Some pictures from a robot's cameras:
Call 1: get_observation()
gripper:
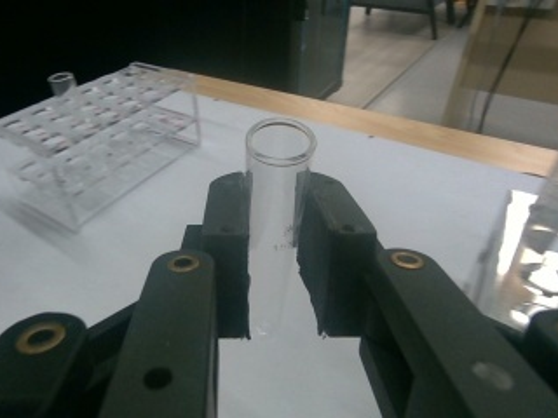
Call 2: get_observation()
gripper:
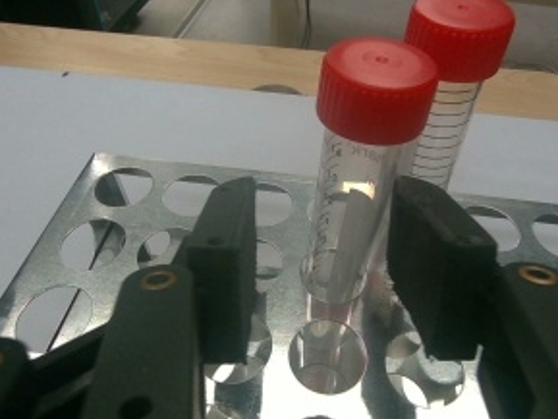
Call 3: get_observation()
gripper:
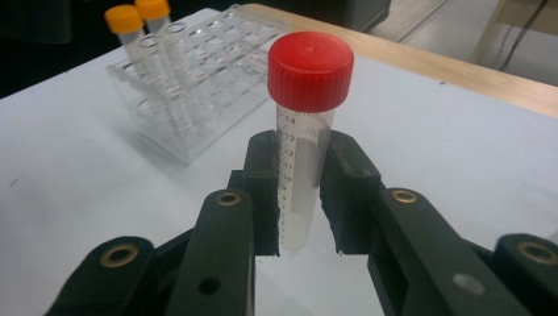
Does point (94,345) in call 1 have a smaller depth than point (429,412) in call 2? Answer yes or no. yes
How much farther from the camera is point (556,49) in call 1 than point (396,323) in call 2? 109.1 centimeters
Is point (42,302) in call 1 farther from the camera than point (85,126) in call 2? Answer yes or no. no
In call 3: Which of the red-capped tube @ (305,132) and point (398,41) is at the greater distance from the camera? point (398,41)
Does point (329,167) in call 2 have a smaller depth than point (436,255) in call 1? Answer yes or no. yes
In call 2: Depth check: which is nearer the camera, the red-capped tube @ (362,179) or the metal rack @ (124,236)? the red-capped tube
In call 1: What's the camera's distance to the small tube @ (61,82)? ~24.5 centimeters
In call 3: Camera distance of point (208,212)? ~6.6 centimeters
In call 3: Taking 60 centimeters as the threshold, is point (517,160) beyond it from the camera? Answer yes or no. no
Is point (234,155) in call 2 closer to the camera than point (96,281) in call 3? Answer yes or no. no
